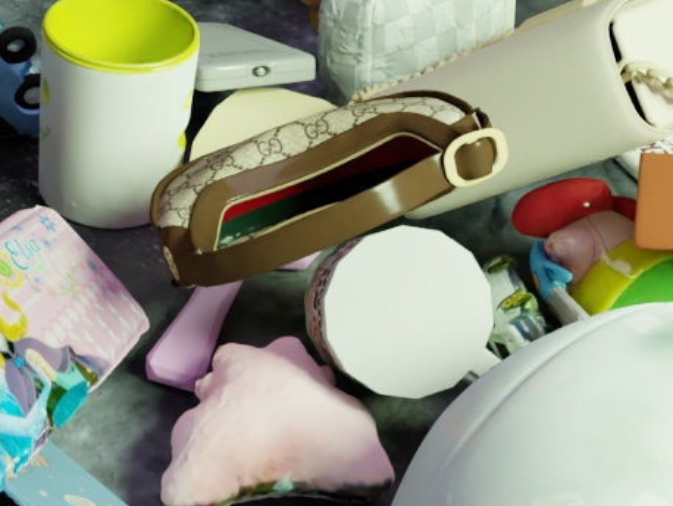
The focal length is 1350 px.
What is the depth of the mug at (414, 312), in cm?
63.2
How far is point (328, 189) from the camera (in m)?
0.59
